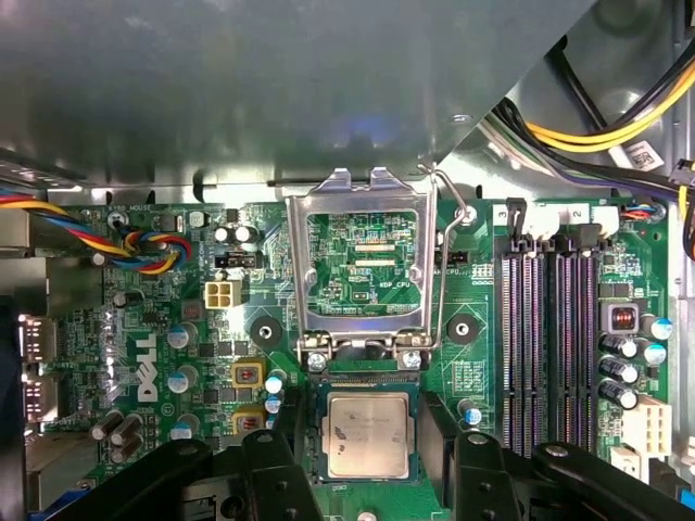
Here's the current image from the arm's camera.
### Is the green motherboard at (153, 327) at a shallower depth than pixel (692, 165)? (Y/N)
N.

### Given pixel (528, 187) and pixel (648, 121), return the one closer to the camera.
Should be pixel (648, 121).

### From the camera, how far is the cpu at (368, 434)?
I'd estimate 6.2 inches.

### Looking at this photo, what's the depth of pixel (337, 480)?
It's 6.4 inches away.

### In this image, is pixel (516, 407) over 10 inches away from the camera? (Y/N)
N.

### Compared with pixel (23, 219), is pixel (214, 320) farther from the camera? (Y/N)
Y.

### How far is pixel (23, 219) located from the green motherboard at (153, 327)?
They're about 2.2 inches apart.

